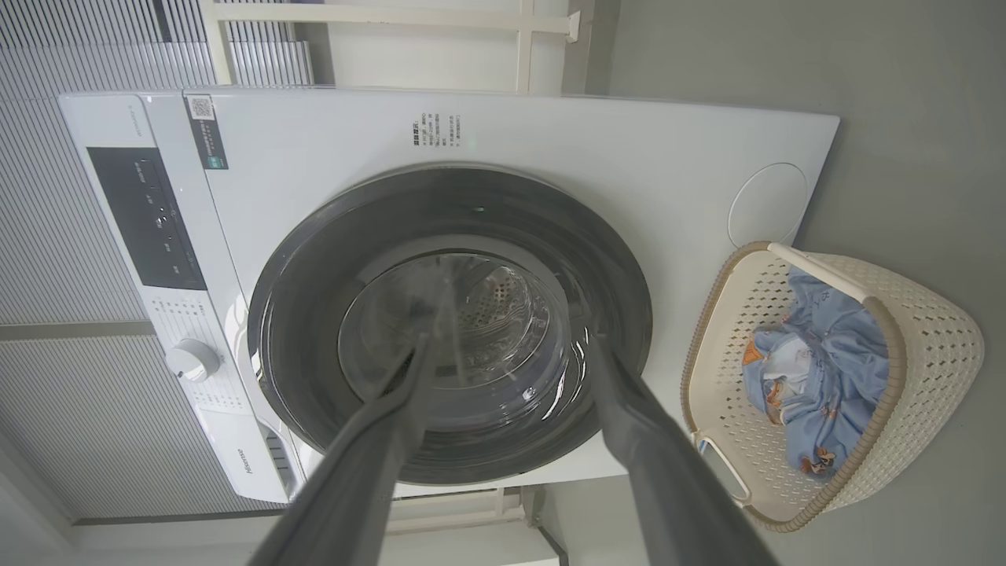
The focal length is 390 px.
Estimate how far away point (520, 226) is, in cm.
38.4
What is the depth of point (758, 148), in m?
0.419
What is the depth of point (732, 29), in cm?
60.1
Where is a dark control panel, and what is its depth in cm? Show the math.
Location: (145, 219)
Opposite edges: (122, 148), (176, 288)
Span in pixels = √((176 − 122)² + (288 − 148)²) = 150 px
Physical span ≈ 14.7 cm
Distance = focal length × physical span / span in pixels = 390 × 14.7 / 150 = 38.2 cm
